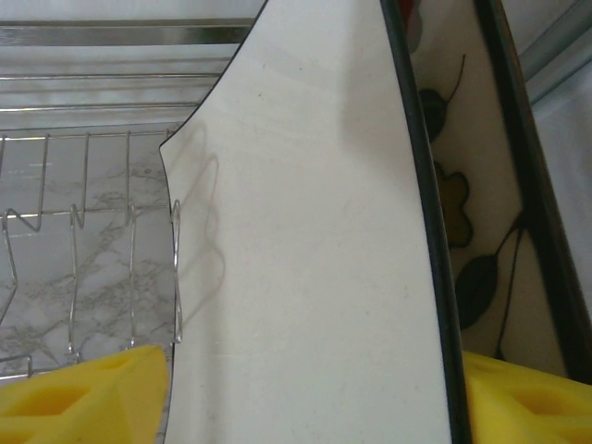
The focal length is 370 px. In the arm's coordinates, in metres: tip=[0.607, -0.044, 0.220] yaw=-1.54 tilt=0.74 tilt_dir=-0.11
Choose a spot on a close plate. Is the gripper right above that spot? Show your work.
Close plate: pixel (305, 277)
Going straight down, the gripper lands at: (279, 354)
Offset right in the picture ≈ 0.007 m
Offset up in the picture ≈ 0.029 m
Picture right, in the arm's axes = (cos(yaw), sin(yaw)) = (cos(-1.54), sin(-1.54)) = (0.031, -1.000)
Picture up, in the arm's axes = (-sin(yaw), cos(yaw)) = (1.000, 0.031)
Move = offset right × picture right + offset up × picture up = 0.007 × (0.031, -1.000) + 0.029 × (1.000, 0.031) = (0.029, -0.006) m
New position = tip + move = (0.607, -0.044) + (0.029, -0.006) = (0.636, -0.050) m
Distance to move = √(0.029² + (-0.006)²) = 0.030 m
Lined up (within 0.02 m)? 0.030 ≥ 0.02, so no
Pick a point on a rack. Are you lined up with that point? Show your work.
Rack: pixel (112, 35)
Going straight down, the gripper lands at: (279, 354)
Offset right in the picture ≈ -0.102 m
Offset up in the picture ≈ 0.176 m
Picture right, in the arm's axes = (cos(yaw), sin(yaw)) = (cos(-1.54), sin(-1.54)) = (0.031, -1.000)
Picture up, in the arm's axes = (-sin(yaw), cos(yaw)) = (1.000, 0.031)
Move = offset right × picture right + offset up × picture up = -0.102 × (0.031, -1.000) + 0.176 × (1.000, 0.031) = (0.173, 0.107) m
New position = tip + move = (0.607, -0.044) + (0.173, 0.107) = (0.780, 0.063) m
Distance to move = √(0.173² + 0.107²) = 0.203 m
Lined up (within 0.02 m)? 0.203 ≥ 0.02, so no
